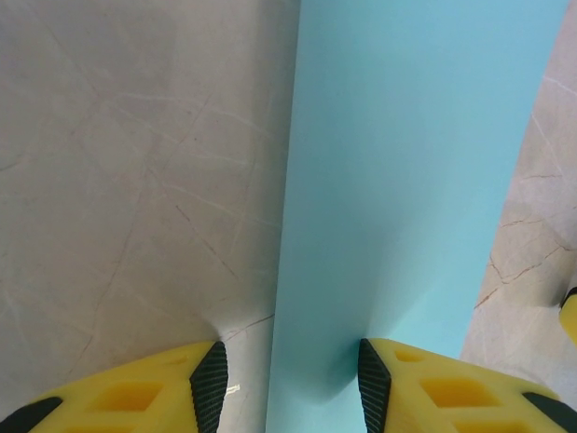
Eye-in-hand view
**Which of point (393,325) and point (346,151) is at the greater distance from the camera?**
point (393,325)

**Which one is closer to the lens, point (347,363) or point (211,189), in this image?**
point (211,189)

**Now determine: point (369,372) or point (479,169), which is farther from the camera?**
point (479,169)

